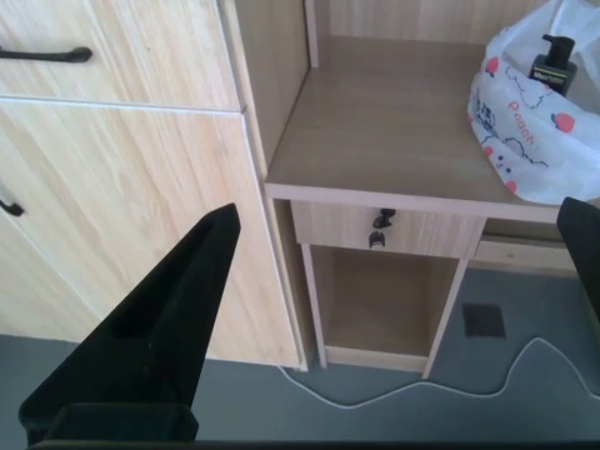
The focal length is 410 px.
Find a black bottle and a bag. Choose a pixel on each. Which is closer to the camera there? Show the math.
Black bottle: pixel (554, 70), depth ≈ 56.8 cm
Bag: pixel (563, 144), depth ≈ 48.9 cm
Depths: 48.9 < 56.8
Closer to the camera: bag
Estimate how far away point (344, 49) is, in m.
0.75
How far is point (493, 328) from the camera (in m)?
1.08
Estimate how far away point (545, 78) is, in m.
0.58
